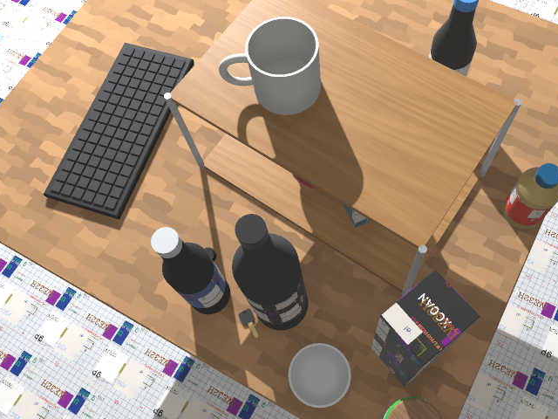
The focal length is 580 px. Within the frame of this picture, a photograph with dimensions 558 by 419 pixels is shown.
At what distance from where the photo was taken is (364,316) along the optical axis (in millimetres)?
807

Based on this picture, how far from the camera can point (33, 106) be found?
100.0cm

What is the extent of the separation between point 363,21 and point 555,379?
0.951 meters

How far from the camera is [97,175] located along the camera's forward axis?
36.10 inches

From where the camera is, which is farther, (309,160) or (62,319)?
(62,319)

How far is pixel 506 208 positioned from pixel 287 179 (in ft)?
1.059

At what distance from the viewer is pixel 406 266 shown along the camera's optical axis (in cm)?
82.0

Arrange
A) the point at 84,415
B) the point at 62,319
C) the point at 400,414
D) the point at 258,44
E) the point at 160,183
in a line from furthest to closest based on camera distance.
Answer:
the point at 62,319
the point at 84,415
the point at 160,183
the point at 258,44
the point at 400,414

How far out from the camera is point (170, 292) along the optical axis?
849 millimetres

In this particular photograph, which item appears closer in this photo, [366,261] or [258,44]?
[258,44]

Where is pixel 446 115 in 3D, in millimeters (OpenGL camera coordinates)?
(201, 112, -692)

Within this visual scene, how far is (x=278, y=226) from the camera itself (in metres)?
0.872

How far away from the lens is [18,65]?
1872mm

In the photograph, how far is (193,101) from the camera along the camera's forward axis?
735mm

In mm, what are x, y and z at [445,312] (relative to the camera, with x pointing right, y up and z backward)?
(171, -106, -592)

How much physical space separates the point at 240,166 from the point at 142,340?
76.2 cm

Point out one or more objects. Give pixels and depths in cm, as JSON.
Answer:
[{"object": "bowl", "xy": [319, 375], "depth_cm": 77.9}, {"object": "bottle", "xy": [191, 271], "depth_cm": 68.5}, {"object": "box", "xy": [421, 326], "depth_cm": 58.9}, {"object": "key", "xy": [248, 320], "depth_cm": 81.8}]

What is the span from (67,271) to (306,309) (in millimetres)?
363
